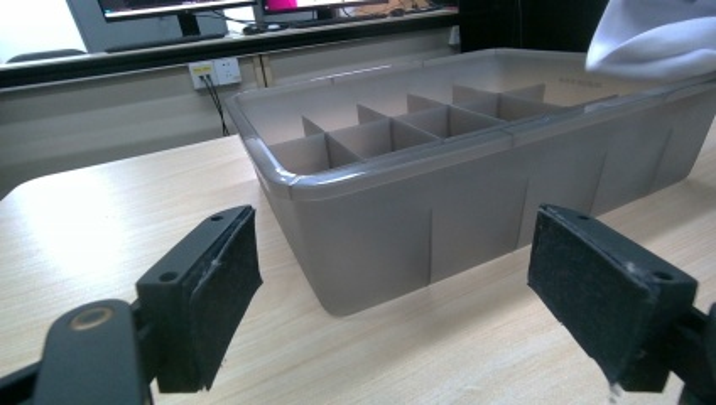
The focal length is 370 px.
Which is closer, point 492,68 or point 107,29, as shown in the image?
point 492,68

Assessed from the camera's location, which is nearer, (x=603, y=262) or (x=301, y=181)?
(x=603, y=262)

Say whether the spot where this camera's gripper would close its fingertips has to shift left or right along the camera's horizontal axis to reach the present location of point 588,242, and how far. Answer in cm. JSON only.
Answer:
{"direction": "right", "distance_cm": 3.7}

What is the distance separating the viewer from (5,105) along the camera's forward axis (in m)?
1.10

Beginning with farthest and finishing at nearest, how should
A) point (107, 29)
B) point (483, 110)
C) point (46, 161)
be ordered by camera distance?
point (107, 29), point (46, 161), point (483, 110)

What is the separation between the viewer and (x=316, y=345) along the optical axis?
16.9cm

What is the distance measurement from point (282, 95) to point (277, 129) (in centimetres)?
3.1

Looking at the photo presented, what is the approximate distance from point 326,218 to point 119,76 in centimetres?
133.2

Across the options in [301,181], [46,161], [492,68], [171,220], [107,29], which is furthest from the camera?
[107,29]

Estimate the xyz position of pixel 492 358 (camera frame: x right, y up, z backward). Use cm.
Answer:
(5.6, -6.6, -15.4)

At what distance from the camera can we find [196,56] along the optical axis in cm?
112.6

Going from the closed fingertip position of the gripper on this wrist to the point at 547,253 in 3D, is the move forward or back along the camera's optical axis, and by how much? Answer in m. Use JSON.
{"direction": "back", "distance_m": 0.025}

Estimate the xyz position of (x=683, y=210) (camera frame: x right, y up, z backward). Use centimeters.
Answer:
(21.0, -0.5, -23.5)

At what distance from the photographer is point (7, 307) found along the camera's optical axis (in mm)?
217

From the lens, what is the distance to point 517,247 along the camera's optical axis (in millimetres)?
213

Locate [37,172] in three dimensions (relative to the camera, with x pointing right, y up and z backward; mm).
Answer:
(-1049, 96, -1189)

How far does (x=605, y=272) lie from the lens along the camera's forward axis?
0.07m

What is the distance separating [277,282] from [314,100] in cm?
19.9

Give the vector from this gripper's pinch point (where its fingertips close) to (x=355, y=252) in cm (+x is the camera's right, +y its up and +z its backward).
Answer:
(-1.1, -1.5, -5.1)

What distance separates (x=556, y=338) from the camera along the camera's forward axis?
16.0cm

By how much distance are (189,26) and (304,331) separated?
68.46 inches

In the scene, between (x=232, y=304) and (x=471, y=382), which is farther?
(x=471, y=382)

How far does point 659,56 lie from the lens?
0.767ft

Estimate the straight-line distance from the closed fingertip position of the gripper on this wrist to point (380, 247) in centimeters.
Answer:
5.6

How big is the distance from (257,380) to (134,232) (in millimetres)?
193

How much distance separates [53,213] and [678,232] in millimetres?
484

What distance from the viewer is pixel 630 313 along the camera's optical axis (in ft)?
0.21
